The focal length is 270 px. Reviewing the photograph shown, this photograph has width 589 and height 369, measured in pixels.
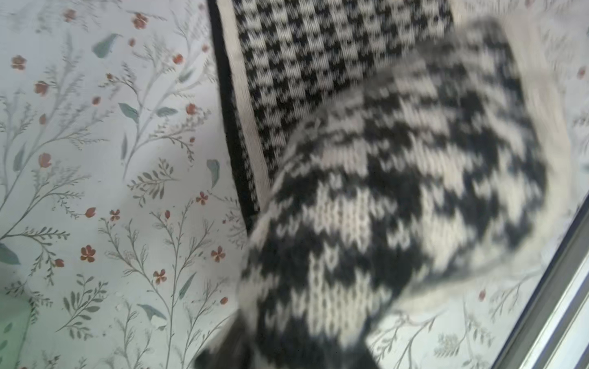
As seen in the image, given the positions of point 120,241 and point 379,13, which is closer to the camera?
point 379,13

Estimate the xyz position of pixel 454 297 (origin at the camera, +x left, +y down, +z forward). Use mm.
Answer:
(-150, 98, 258)

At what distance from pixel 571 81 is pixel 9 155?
22.76 inches

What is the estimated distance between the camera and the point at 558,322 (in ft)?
0.81

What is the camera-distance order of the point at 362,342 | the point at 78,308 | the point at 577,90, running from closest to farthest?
the point at 362,342
the point at 577,90
the point at 78,308

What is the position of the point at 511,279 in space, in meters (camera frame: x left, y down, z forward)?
(-0.203, 0.082, 0.255)

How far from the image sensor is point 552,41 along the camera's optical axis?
9.82 inches

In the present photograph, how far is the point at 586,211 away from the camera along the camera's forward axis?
9.78 inches

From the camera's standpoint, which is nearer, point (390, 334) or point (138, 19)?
point (390, 334)

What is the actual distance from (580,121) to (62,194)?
20.50 inches

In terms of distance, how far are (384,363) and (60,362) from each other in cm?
32.1

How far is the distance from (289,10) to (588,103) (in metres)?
0.30

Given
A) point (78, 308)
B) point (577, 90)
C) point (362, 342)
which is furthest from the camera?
point (78, 308)

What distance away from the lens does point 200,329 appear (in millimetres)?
279

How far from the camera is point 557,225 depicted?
0.25 m

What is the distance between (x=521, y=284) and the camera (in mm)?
254

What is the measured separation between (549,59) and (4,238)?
57.9 cm

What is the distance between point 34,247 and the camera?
0.30 meters

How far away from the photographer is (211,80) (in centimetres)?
28.1

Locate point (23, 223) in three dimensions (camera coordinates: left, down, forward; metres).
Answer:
(0.285, 0.037, 0.299)

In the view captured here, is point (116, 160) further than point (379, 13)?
Yes

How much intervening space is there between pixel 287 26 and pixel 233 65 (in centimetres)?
6.6

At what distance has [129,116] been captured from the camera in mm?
289
